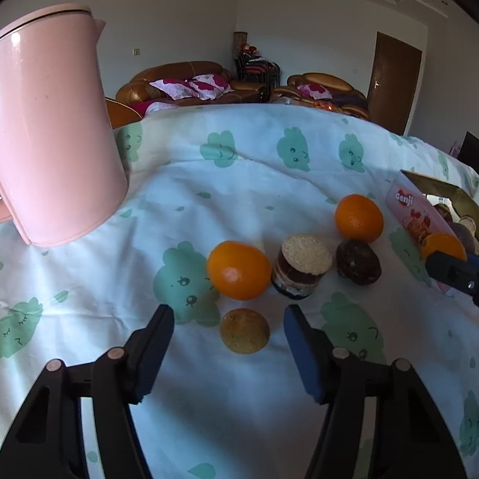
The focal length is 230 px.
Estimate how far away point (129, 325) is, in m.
0.124
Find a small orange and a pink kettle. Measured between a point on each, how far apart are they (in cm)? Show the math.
Small orange: at (239, 270), depth ≈ 12.6 cm
Pink kettle: at (61, 185), depth ≈ 14.4 cm
Difference across the image ≈ 15.9 cm
Depth difference = 14.4 − 12.6 = 1.8 cm
Straight-line distance = √(difference across the image² + depth difference²) = √(15.9² + 1.8²) = 16.0 cm
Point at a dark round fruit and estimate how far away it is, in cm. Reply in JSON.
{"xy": [358, 263], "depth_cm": 13.5}
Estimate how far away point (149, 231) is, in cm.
17.7
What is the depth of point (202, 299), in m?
0.141
